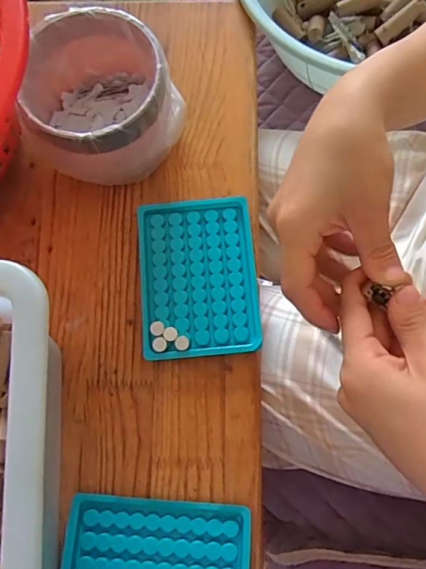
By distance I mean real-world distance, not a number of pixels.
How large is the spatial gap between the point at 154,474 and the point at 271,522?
18.0 cm

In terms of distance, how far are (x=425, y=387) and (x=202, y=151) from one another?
28.8cm

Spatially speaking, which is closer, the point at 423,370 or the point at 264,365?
the point at 423,370

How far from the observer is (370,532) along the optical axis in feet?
1.419

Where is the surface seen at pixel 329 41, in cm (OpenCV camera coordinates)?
(13.3, -27.7, 50.9)

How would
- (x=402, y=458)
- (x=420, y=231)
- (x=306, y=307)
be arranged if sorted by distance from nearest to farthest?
(x=402, y=458) < (x=306, y=307) < (x=420, y=231)

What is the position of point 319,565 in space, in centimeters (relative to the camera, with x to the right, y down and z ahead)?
(9.7, 25.4, 41.7)

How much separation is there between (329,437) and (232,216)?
7.96 inches

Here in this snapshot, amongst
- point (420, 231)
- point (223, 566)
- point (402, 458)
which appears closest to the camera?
point (402, 458)

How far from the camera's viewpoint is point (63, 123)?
41.1 cm

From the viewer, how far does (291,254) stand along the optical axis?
243mm

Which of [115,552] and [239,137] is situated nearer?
[115,552]

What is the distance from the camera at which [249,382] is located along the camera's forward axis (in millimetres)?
368

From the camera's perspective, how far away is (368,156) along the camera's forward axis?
0.773 ft

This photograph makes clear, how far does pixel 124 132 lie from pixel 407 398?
0.855 feet

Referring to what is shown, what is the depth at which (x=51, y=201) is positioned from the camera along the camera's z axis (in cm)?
41.0

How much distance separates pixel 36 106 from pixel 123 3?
0.162 meters

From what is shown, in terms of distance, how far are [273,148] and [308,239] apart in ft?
0.767

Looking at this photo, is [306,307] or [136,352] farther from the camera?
[136,352]

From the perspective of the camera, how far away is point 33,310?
269 mm

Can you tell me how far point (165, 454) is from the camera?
35.4cm

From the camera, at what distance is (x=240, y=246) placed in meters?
0.385

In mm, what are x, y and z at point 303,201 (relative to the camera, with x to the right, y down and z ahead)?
(47, -43, 236)
